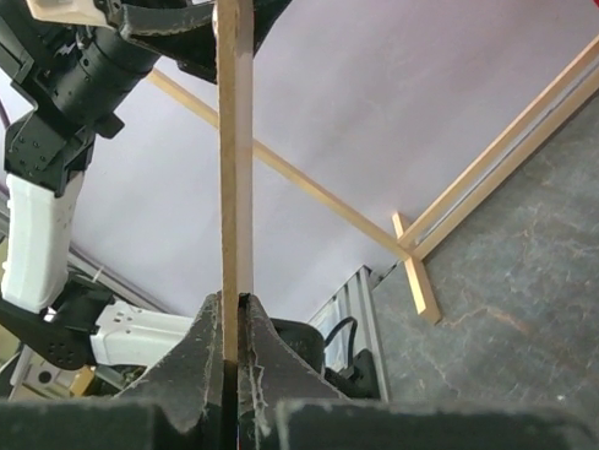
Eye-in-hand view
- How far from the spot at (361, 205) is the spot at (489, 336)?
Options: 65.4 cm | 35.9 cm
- 35.9 cm
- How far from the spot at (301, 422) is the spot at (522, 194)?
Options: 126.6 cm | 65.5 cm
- 65.5 cm
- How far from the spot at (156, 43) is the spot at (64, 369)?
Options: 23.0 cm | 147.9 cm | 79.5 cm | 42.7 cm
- 42.7 cm
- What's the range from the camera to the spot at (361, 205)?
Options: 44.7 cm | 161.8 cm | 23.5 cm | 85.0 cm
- 85.0 cm
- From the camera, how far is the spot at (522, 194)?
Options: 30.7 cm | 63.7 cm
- 63.7 cm
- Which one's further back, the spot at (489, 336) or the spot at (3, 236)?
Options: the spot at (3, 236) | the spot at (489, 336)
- the spot at (3, 236)
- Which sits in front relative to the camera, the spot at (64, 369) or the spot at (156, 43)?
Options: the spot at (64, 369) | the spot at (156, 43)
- the spot at (156, 43)
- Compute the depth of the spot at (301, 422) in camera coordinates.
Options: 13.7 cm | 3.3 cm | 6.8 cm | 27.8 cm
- 3.3 cm
